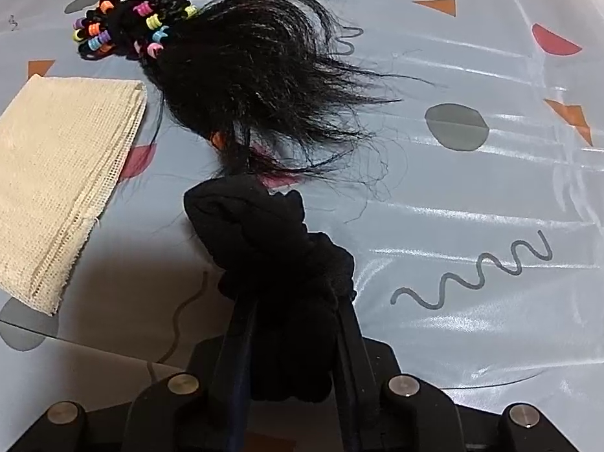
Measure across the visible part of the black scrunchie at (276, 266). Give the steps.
Real size ≈ 6.7 cm
Edge pixels: (247, 174), (327, 396)
Size in the image = sqrt((327 - 247)^2 + (396 - 174)^2) = 236 px
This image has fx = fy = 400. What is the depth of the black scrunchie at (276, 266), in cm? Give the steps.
Distance = focal length * real size / size in the image = 400 * 6.7 / 236 = 11.4 cm
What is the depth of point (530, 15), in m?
0.215
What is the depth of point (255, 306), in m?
0.106
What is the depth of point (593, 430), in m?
0.091
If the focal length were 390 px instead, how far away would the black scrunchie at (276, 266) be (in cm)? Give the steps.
Distance = focal length * real size / size in the image = 390 * 6.7 / 236 = 11.1 cm
